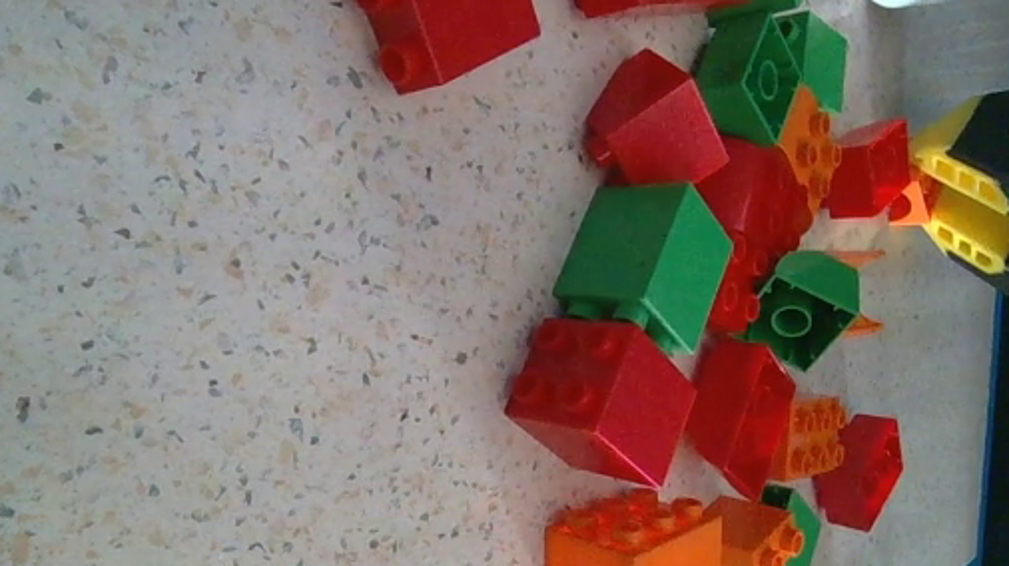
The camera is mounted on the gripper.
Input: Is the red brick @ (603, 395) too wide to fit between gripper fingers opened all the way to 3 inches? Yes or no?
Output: no
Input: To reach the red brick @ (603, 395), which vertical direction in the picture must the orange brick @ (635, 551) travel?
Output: up
